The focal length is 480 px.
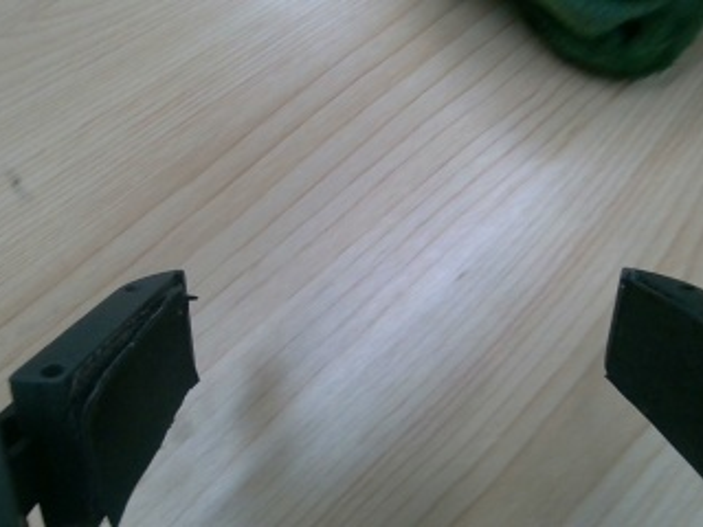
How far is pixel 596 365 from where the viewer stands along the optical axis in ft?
0.41

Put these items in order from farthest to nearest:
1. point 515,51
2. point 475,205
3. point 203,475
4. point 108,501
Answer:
point 515,51 > point 475,205 > point 203,475 > point 108,501

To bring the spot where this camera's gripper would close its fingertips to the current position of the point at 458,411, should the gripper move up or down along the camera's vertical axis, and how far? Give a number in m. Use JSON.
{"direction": "down", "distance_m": 0.031}

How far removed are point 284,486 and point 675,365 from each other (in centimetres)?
8.9

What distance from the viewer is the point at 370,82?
0.16 m

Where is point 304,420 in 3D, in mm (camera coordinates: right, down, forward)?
(-12, 41, 123)

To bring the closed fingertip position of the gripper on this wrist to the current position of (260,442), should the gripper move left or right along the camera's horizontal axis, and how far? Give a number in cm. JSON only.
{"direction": "left", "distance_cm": 3.2}

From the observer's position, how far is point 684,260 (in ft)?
0.44

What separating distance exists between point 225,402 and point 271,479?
0.02m

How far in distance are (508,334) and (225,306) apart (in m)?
0.08

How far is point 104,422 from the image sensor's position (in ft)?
0.21

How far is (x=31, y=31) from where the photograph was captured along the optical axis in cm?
17.8

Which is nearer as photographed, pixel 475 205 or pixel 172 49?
pixel 475 205

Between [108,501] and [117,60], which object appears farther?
[117,60]

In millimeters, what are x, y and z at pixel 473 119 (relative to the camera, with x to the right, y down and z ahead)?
(39, -47, 154)

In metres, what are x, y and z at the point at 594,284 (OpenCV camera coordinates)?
(0.067, 0.006, 0.132)

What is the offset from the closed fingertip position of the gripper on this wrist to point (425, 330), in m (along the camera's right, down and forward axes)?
(0.011, 0.012, 0.017)

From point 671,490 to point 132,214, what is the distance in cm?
16.4

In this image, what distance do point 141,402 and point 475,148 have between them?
12.0 cm

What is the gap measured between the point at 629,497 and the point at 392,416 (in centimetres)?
5.8

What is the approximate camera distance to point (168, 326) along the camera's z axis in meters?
0.08

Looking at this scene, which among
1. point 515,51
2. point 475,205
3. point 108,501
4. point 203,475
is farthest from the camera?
point 515,51

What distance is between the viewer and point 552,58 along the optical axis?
6.36 inches

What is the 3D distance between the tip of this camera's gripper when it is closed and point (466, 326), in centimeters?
3.0

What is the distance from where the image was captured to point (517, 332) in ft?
0.42

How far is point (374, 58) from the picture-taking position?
166 millimetres

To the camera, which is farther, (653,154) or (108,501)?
(653,154)
